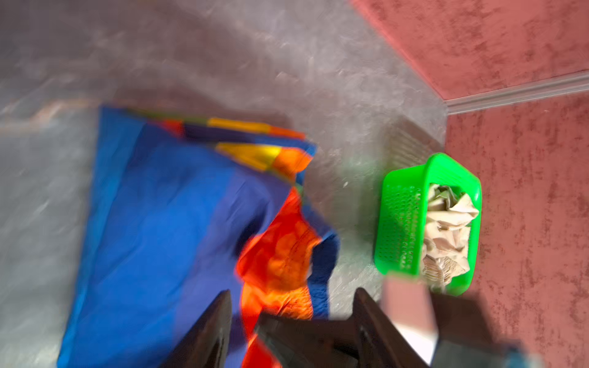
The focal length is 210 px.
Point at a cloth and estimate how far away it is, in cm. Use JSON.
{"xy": [203, 221], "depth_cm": 17.4}
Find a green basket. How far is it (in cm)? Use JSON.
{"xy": [406, 185], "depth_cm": 37.8}
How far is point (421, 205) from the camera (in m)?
0.338
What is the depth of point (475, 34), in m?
0.405
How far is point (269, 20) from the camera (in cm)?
25.7
